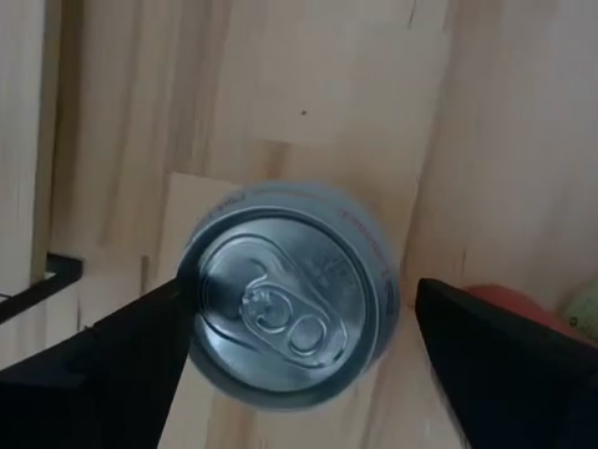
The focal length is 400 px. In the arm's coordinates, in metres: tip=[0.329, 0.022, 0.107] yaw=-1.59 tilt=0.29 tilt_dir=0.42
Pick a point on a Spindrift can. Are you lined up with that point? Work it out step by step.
Spindrift can: at (288, 266)
Spot straight below the gripper: (310, 298)
Error right in the image ≈ -0.005 m
Error up in the image ≈ 0.010 m
Image right, in the arm's axes = (cos(yaw), sin(yaw)) = (cos(-1.59), sin(-1.59)) = (-0.019, -1.000)
Image up, in the arm's axes = (-sin(yaw), cos(yaw)) = (1.000, -0.019)
Move = error right · image right + error up · image up = -0.005 · (-0.019, -1.000) + 0.010 · (1.000, -0.019) = (0.010, 0.005) m
New position = tip + move = (0.329, 0.022) + (0.010, 0.005) = (0.339, 0.027) m
Length of the move = √(0.010² + 0.005²) = 0.011 m
Lined up (within 0.02 m)? 0.011 < 0.02, so yes
